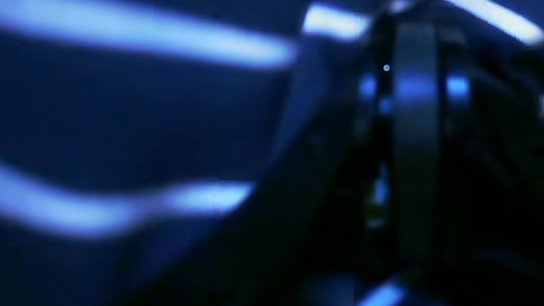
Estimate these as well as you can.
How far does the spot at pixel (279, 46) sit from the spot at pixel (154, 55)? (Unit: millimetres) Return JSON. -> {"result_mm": 31}
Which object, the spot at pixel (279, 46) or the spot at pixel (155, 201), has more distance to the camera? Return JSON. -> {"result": "spot at pixel (155, 201)"}
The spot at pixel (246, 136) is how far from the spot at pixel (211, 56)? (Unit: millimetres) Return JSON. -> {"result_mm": 21}
